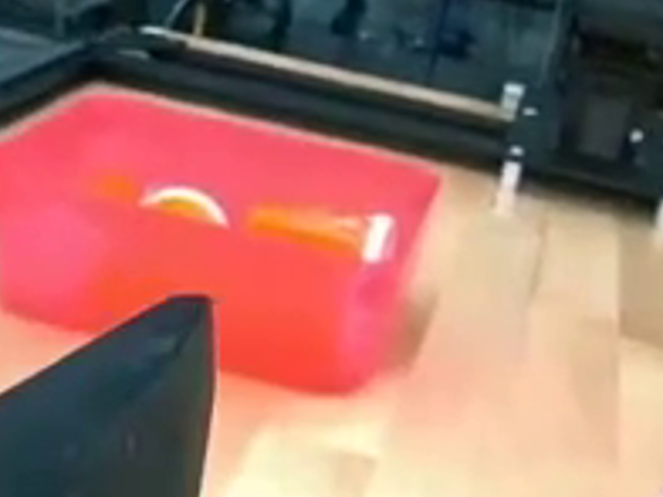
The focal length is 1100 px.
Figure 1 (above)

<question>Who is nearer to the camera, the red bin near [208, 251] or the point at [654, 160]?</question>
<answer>red bin near [208, 251]</answer>
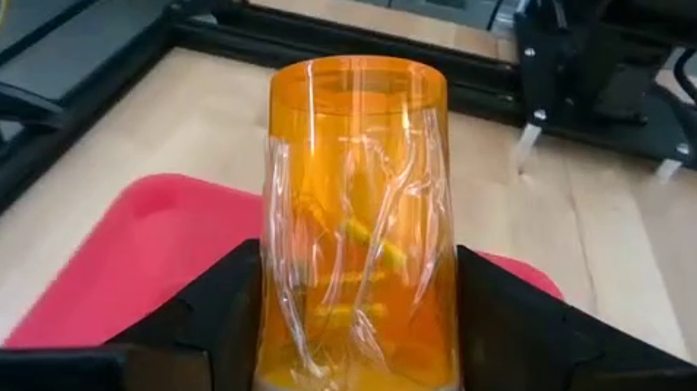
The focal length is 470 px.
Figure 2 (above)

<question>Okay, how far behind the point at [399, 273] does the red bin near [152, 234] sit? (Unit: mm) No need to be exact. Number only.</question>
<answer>118</answer>
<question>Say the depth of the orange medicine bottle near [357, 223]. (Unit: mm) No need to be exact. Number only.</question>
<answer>89</answer>
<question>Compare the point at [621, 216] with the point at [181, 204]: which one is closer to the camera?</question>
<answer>point at [181, 204]</answer>
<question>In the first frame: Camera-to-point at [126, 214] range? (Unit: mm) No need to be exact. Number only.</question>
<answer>438</answer>
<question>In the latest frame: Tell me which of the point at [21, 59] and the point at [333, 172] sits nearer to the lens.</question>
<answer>point at [333, 172]</answer>
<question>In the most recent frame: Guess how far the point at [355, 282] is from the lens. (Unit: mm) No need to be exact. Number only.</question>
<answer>87</answer>
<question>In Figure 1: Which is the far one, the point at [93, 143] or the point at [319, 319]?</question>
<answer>point at [93, 143]</answer>
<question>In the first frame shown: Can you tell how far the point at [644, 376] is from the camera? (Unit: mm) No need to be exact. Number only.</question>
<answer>515</answer>
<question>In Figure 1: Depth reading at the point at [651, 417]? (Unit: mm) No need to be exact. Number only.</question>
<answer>483</answer>
